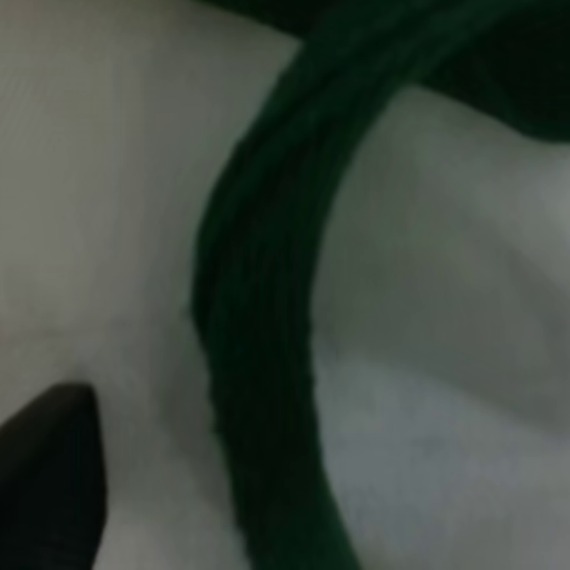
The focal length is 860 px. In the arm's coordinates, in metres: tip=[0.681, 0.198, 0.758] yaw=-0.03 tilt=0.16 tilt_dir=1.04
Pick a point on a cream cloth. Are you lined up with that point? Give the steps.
Cream cloth: at (55, 169)
Spot straight below the gripper: (360, 399)
Error right in the picture: about -0.044 m
Error up in the picture: about 0.037 m
Picture right, in the arm's axes = (cos(yaw), sin(yaw)) = (cos(-0.03), sin(-0.03)) = (1.000, -0.030)
Picture up, in the arm's axes = (-sin(yaw), cos(yaw)) = (0.030, 1.000)
Move = error right * picture right + error up * picture up = -0.044 * (1.000, -0.030) + 0.037 * (0.030, 1.000) = (-0.043, 0.038) m
New position = tip + move = (0.681, 0.198) + (-0.043, 0.038) = (0.638, 0.236) m
Length of the move = sqrt((-0.043)^2 + 0.038^2) = 0.057 m
Lined up (within 0.02 m)? 0.057 >= 0.02, so no
